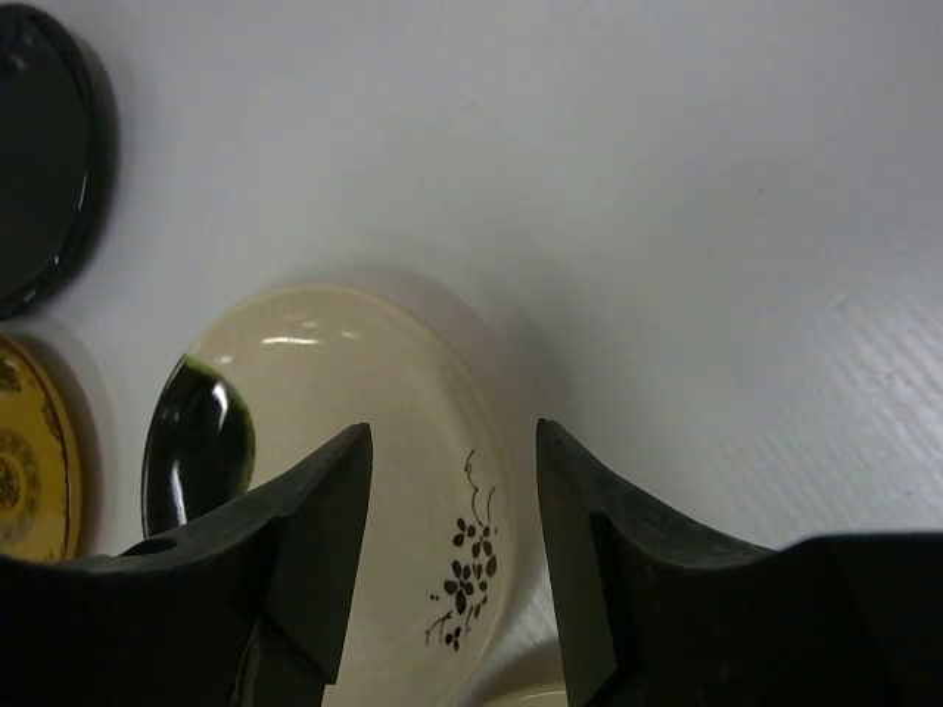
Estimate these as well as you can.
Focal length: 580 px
<question>If the image centre were the origin and the x-axis pointed right, would the black plate near (44,148)'s x value be negative or positive?</question>
<answer>negative</answer>
<question>If the black plate near (44,148) slid sideways at a constant speed, which way, left or right, would get it out of the photo sooner?</question>
<answer>left</answer>
